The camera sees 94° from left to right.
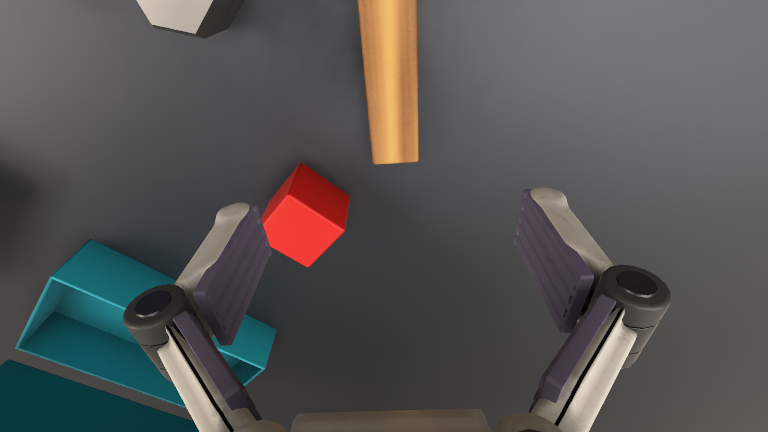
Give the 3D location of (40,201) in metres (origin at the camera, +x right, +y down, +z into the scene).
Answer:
(-0.295, -0.012, 0.308)

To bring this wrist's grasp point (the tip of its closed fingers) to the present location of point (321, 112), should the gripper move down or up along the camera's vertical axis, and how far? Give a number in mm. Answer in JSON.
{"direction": "up", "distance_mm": 78}

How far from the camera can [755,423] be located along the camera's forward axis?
0.540 metres

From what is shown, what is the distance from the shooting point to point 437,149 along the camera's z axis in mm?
281

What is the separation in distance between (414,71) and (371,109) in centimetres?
3.8

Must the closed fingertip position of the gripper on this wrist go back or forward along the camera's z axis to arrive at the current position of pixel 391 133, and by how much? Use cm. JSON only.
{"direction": "forward", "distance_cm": 12.0}

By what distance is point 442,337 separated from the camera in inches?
16.44

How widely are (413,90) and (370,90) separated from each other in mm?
29

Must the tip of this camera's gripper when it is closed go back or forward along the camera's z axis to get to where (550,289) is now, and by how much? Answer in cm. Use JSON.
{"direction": "back", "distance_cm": 2.8}

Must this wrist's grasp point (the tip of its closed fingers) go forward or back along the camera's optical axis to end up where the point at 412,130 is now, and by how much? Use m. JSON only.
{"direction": "forward", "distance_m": 0.119}

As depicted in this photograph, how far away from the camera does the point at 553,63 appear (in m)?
0.245

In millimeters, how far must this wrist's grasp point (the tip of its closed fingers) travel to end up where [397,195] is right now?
170

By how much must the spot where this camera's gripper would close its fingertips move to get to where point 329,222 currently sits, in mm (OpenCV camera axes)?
(-42, 3, 123)

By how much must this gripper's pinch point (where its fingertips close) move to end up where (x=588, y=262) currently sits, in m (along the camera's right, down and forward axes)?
(0.054, 0.011, -0.039)

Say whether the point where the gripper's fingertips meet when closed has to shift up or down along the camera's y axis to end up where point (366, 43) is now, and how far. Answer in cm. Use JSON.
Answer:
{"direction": "up", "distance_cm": 10.9}

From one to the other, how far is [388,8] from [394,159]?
0.323 feet

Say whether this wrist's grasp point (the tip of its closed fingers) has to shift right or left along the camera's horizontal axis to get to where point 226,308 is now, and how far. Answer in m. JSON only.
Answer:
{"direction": "left", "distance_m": 0.049}

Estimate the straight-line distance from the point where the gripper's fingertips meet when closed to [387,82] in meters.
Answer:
0.134

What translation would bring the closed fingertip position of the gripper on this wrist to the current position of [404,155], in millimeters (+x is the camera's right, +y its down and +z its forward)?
(13, -47, 130)

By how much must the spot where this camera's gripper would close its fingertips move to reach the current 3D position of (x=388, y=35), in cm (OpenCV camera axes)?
(0.1, -11.3, 8.3)
